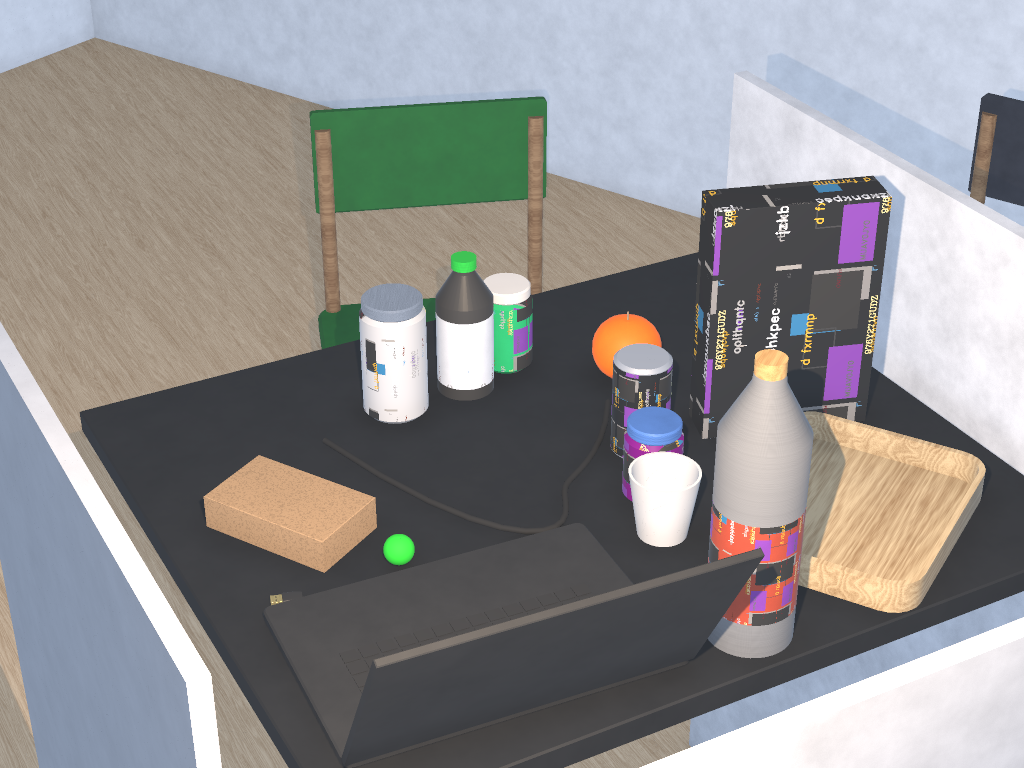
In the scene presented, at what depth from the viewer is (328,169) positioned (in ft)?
10.329

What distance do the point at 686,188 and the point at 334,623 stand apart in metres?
3.085

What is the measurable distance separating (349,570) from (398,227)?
9.406 ft

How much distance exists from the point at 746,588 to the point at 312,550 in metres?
0.453

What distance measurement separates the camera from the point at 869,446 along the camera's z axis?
6.608ft

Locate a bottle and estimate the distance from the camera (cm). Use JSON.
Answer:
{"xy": [761, 507], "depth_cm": 162.6}

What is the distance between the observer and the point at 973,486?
6.252 ft

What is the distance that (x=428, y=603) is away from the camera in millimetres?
1772

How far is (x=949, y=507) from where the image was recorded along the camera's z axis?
192.8 cm

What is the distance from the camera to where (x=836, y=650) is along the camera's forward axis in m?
1.745

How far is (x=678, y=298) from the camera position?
7.678ft

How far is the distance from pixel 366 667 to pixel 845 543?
20.95 inches

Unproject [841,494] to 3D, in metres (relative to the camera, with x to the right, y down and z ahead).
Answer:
(0.361, 0.121, 1.949)

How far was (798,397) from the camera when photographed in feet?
6.711

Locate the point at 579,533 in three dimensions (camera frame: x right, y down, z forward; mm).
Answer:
(71, 157, 1872)

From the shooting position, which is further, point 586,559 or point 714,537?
point 586,559

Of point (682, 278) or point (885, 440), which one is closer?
point (885, 440)

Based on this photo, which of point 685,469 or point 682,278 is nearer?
point 685,469
